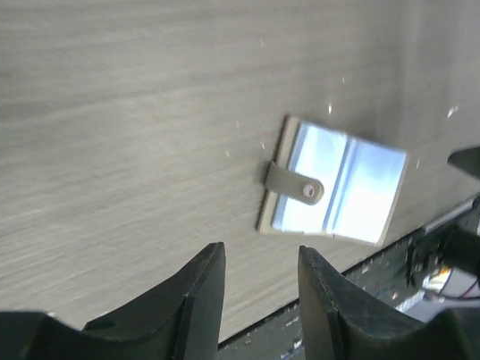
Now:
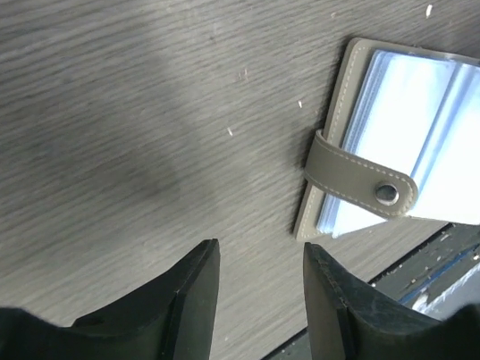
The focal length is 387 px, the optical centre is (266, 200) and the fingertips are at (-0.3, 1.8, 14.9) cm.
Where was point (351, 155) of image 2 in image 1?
[292, 172]
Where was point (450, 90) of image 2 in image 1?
[347, 153]
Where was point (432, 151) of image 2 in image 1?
[341, 189]
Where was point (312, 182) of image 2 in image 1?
[270, 190]
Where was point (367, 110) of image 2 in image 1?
[299, 153]
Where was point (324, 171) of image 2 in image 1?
[277, 182]
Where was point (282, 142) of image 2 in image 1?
[253, 166]
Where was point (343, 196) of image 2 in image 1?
[287, 194]
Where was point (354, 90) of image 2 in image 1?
[291, 141]
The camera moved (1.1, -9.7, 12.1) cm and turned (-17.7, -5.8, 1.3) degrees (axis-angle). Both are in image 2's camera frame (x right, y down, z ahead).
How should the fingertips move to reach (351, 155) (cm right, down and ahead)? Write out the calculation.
Match in image 1: (292, 172)
Lens distortion: small
Corrected for the turn = (292, 172) rotated by (17.7, 5.8, -1.3) degrees = (333, 42)
Parallax in y = 42 - 155 = -113 px
Pixels from centre = 42 - 200 = -158 px
Depth = (focal length * move down - pixels from centre * move ahead) / parallax = (387 * (-9.7) - (-158) * 12.1) / (-113) = (-3753.9 - (-1911.8)) / (-113) = -1842.1 / (-113) = 16.3 cm
Right of the camera = (x - centre x) * depth / focal length = (351 - 266) * 16.3 / 387 = 3.6 cm
Down from the camera = (y - centre y) * depth / focal length = (155 - 200) * 16.3 / 387 = -1.9 cm
From the fingertips = (right, down, depth) - fingertips = (3.6, -1.9, 16.3) - (-0.3, 1.8, 14.9) = (3.9, -3.7, 1.4) cm
Is that point where the fingertips would close? no
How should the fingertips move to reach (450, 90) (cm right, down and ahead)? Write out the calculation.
Match in image 1: (347, 153)
Lens distortion: small
Corrected for the turn = (347, 153) rotated by (17.7, 5.8, -1.3) degrees = (396, 16)
Parallax in y = 16 - 90 = -74 px
Pixels from centre = 16 - 200 = -184 px
Depth = (focal length * move down - pixels from centre * move ahead) / parallax = (387 * (-9.7) - (-184) * 12.1) / (-74) = (-3753.9 - (-2226.4)) / (-74) = -1527.5 / (-74) = 20.6 cm
Right of the camera = (x - centre x) * depth / focal length = (450 - 266) * 20.6 / 387 = 9.8 cm
Down from the camera = (y - centre y) * depth / focal length = (90 - 200) * 20.6 / 387 = -5.9 cm
From the fingertips = (right, down, depth) - fingertips = (9.8, -5.9, 20.6) - (-0.3, 1.8, 14.9) = (10.1, -7.7, 5.7) cm
Is that point where the fingertips would close? no
